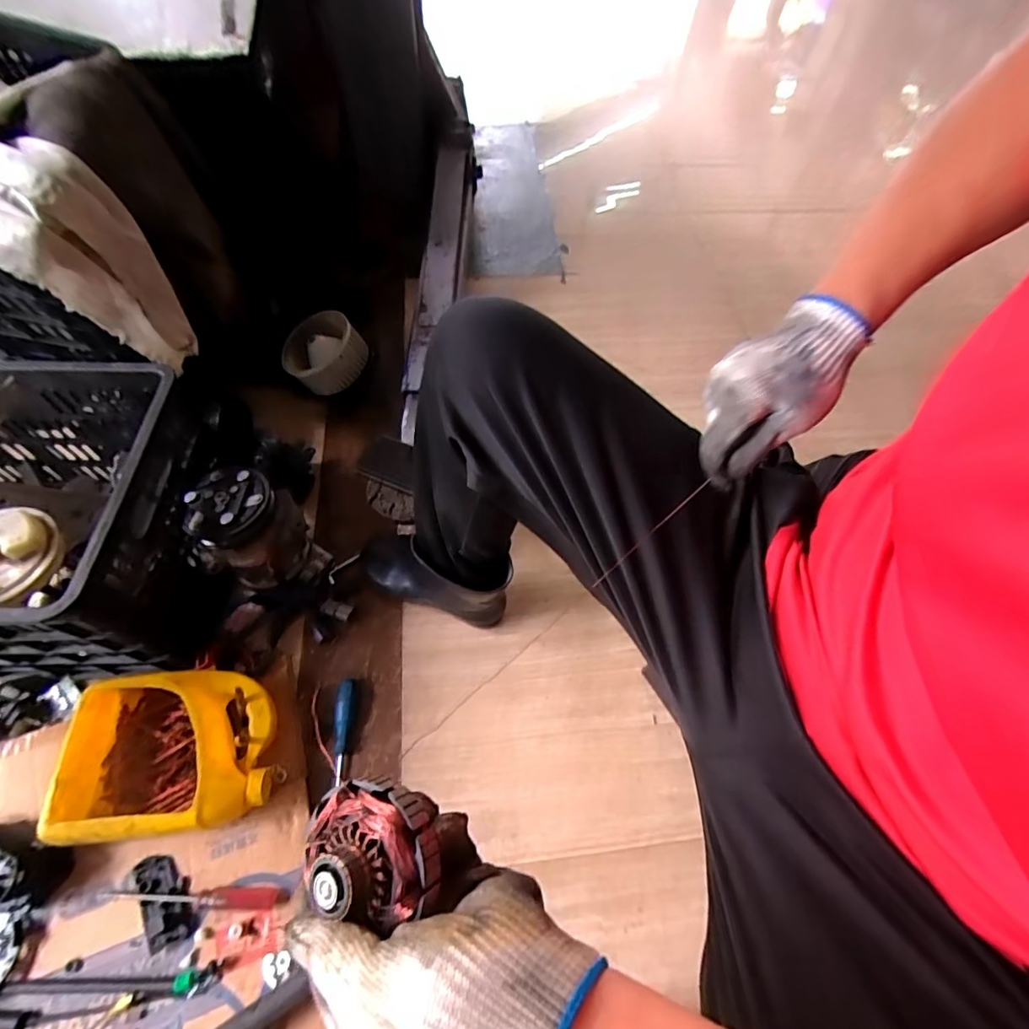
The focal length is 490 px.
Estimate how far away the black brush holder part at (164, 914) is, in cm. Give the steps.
Endpoints: (151, 855), (177, 946)
True size: about 11.2 cm
Size in the image = sqrt((177 - 151)^2 + (946 - 855)^2) = 95 px
Distance = focal length * true size / size in the image = 490 * 11.2 / 95 = 57.8 cm
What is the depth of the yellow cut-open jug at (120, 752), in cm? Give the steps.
Endpoints: (44, 796), (276, 772)
True size: about 29.5 cm
Size in the image = sqrt((276 - 44)^2 + (796 - 772)^2) = 233 px
Distance = focal length * true size / size in the image = 490 * 29.5 / 233 = 62.0 cm
